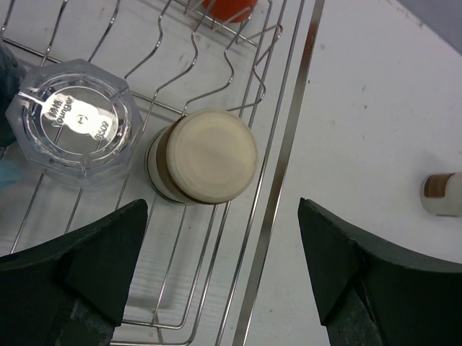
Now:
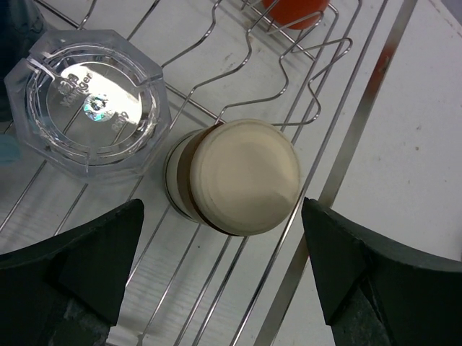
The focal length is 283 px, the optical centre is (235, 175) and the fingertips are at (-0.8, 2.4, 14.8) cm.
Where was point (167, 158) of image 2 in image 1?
[146, 155]
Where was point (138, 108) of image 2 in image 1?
[115, 116]
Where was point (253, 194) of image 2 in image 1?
[221, 169]
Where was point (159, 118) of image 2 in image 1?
[133, 121]
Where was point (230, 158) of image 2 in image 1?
[196, 143]
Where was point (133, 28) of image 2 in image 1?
[93, 49]
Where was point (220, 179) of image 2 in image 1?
[192, 162]
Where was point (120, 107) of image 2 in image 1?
[100, 119]
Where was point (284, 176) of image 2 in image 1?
[245, 151]
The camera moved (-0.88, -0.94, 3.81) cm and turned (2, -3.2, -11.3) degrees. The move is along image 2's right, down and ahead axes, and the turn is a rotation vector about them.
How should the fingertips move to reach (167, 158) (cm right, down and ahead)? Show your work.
Same point in image 1: (146, 155)
Lens distortion: small
With the camera's turn undone = (146, 155) rotated by (-2, 3.2, 11.3) degrees = (168, 150)
Disparity in y = 150 - 158 = -8 px, too small to triangulate
Depth by eye ≈ 23.5 cm
Right of the camera = (x - centre x) × depth / focal length = (167 - 235) × 23.5 / 283 = -5.6 cm
Down from the camera = (y - centre y) × depth / focal length = (158 - 175) × 23.5 / 283 = -1.4 cm
Offset = (right, down, depth) - fingertips = (-5.6, -1.4, 23.5) - (-0.8, 2.4, 14.8) = (-4.8, -3.8, 8.7) cm
Would closing now pinch that exact spot? no
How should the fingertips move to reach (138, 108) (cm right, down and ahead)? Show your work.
Same point in image 1: (115, 116)
Lens distortion: small
With the camera's turn undone = (115, 116) rotated by (-2, 3.2, 11.3) degrees = (146, 107)
Disparity in x = 146 - 138 = 8 px, too small to triangulate
Depth by eye ≈ 13.1 cm
Right of the camera = (x - centre x) × depth / focal length = (138 - 235) × 13.1 / 283 = -4.5 cm
Down from the camera = (y - centre y) × depth / focal length = (108 - 175) × 13.1 / 283 = -3.1 cm
Offset = (right, down, depth) - fingertips = (-4.5, -3.1, 13.1) - (-0.8, 2.4, 14.8) = (-3.7, -5.5, -1.7) cm
Would closing now pinch that exact spot? no
